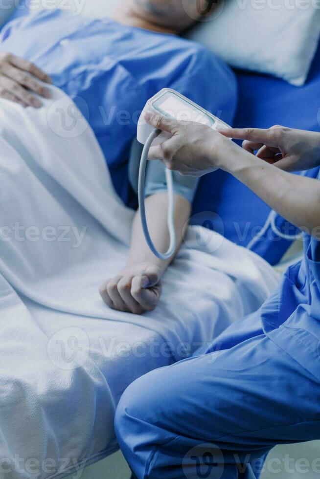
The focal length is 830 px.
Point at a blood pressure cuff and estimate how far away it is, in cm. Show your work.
Position in the image: (159, 176)
Opposite edges: (129, 161), (194, 194)
Size in the image = √((194 - 129)² + (194 - 161)²) = 73 px
Real size ≈ 13.1 cm
Distance from the camera = focal length · real size / size in the image = 830 · 13.1 / 73 = 148.9 cm
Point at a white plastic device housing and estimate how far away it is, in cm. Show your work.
Position in the image: (183, 99)
Opposite edges: (138, 121), (225, 123)
Size in the image = √((225 - 138)² + (123 - 121)²) = 87 px
Real size ≈ 11.9 cm
Distance from the camera = focal length · real size / size in the image = 830 · 11.9 / 87 = 113.5 cm
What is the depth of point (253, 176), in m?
1.001
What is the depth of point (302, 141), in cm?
109.7
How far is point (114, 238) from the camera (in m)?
1.470
